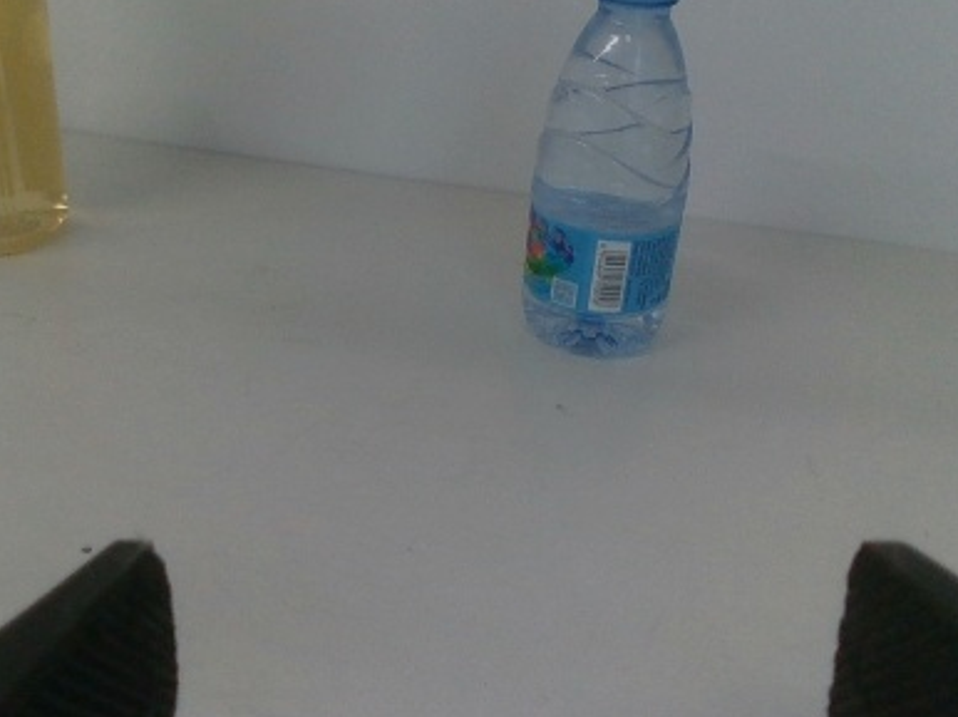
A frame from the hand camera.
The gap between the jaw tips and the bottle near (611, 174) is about 13.8 inches.
